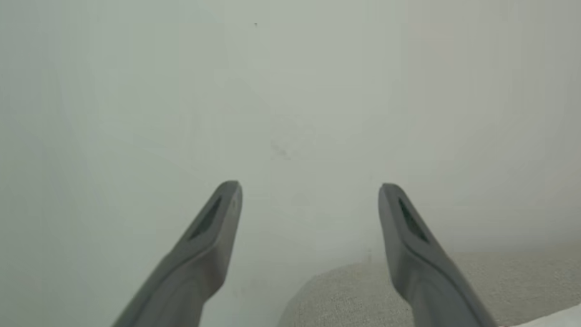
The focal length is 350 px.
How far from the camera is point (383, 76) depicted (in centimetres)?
44.5

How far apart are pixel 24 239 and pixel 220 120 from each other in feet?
1.102

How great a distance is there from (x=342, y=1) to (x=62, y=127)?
0.386 meters

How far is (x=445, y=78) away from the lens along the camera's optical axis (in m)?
0.446

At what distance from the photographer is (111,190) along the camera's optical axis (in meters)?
0.489

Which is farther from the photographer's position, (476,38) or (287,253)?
(287,253)

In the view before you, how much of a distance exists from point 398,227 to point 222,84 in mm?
393

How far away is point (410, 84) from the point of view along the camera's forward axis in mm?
448

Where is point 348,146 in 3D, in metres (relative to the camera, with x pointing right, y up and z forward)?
(0.080, 0.024, 0.473)

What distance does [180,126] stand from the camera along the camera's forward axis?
1.515 feet

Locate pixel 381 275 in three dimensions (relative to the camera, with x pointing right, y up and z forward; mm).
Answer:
(93, -116, 351)

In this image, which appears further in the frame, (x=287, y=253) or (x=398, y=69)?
(x=287, y=253)

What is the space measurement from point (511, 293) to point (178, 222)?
1.372ft

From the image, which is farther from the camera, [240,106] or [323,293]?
[240,106]

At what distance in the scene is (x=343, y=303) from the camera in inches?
12.62

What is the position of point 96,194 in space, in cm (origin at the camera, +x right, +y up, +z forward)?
(-26.6, -4.2, 49.0)

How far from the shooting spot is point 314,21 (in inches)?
16.66

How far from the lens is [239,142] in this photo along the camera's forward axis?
0.470m

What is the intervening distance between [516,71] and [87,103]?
0.558m

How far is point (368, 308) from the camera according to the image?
11.88 inches

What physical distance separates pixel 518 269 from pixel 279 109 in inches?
12.87
